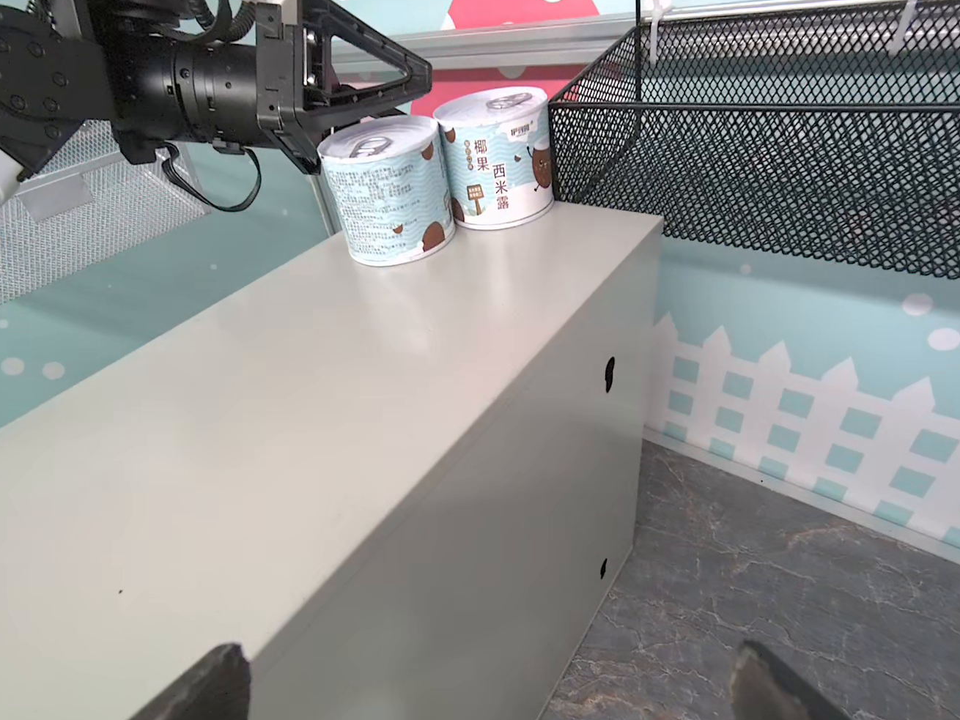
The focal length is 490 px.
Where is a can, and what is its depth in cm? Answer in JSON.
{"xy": [385, 176], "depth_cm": 28.2}
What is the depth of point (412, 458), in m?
0.193
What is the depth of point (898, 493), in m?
0.525
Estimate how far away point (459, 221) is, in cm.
34.0
